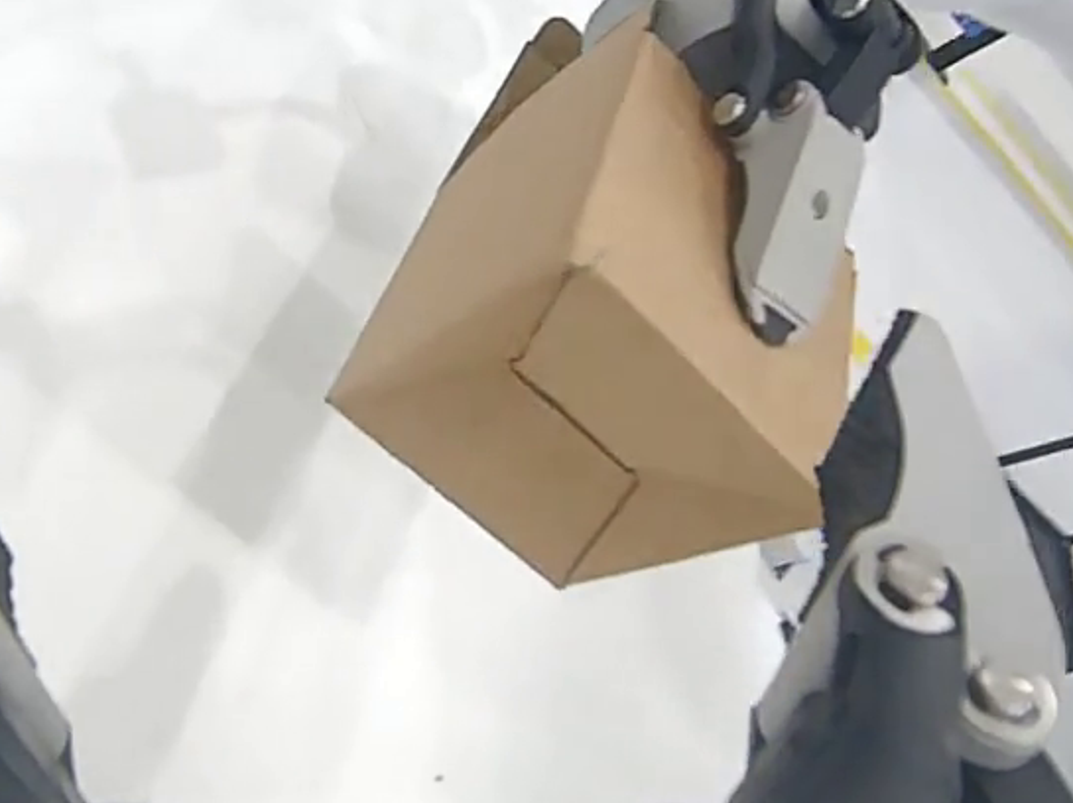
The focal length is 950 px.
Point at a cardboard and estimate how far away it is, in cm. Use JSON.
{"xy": [558, 357], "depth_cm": 17.2}
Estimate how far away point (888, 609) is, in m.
0.082
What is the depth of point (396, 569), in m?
0.333
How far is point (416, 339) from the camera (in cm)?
19.2
